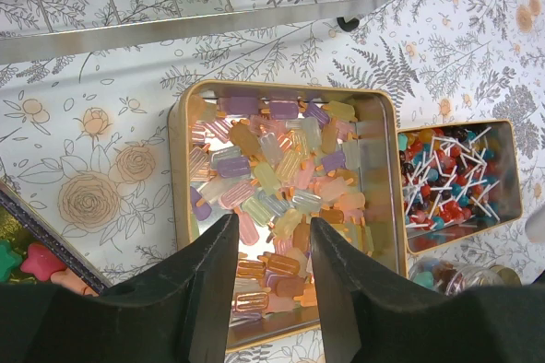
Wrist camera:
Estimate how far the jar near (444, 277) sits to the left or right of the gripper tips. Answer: 6.6 inches right
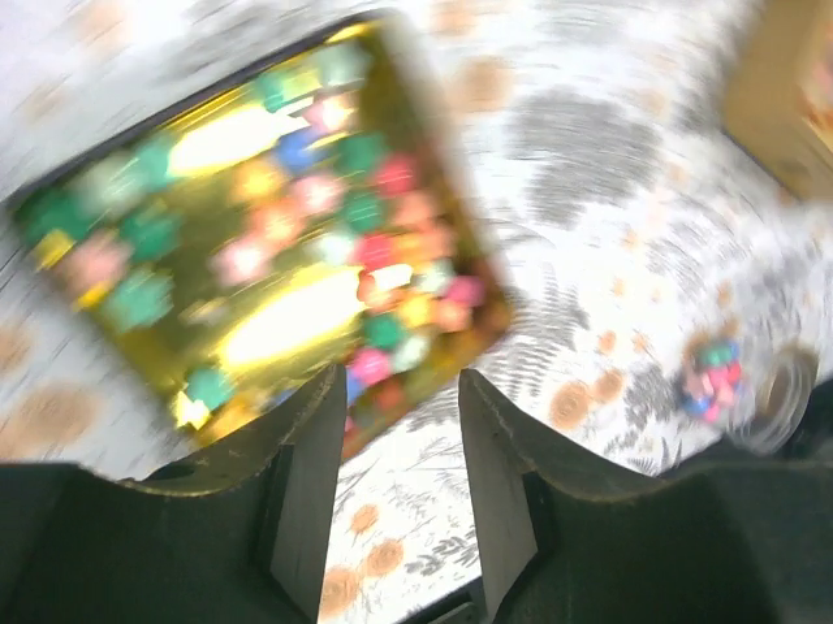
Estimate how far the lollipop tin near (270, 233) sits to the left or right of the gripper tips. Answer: 2.6 inches left
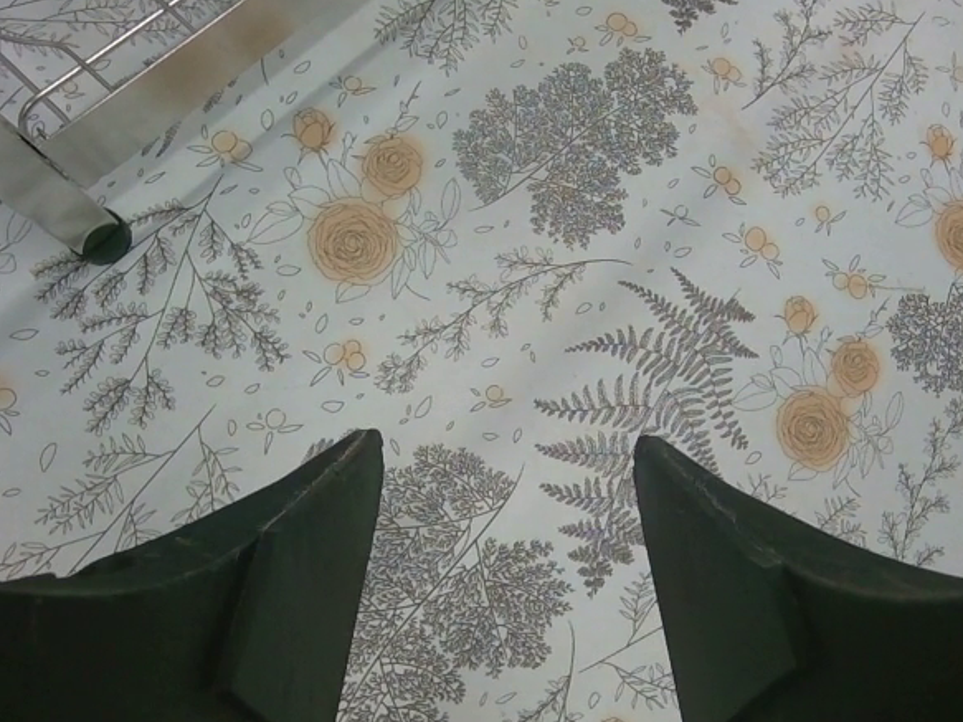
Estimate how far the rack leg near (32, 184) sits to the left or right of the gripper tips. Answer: 6.2 inches left
